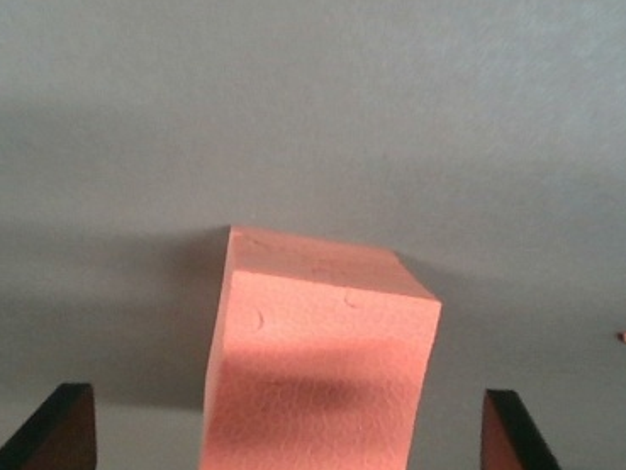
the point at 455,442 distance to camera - 25.4 cm
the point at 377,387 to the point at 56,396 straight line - 8.3 cm
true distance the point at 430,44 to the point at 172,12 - 8.8 cm
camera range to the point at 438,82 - 22.6 cm
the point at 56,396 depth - 14.5 cm
